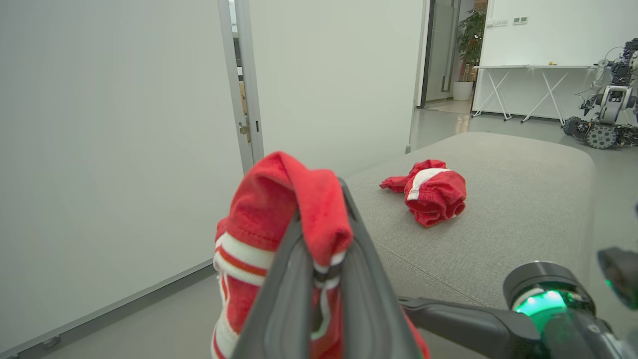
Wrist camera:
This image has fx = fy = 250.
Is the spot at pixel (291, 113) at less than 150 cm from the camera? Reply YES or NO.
YES
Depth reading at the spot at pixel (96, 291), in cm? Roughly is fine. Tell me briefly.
It's 60 cm away.
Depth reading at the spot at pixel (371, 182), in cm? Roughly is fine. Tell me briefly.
The spot at pixel (371, 182) sits about 64 cm away.
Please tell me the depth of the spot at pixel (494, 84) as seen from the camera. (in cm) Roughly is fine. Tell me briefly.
329 cm.
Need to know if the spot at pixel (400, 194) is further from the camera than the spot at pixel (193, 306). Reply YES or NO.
NO
